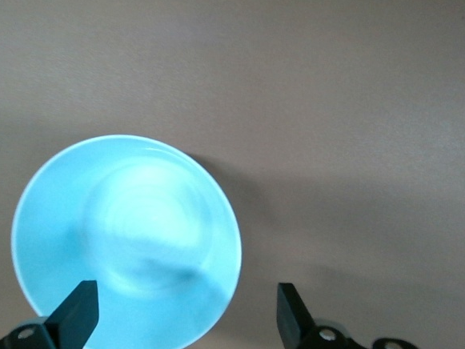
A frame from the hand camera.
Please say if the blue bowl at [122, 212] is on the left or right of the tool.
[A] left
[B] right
[A]
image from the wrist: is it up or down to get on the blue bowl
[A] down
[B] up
[B]
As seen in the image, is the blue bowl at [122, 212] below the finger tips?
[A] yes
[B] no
[B]
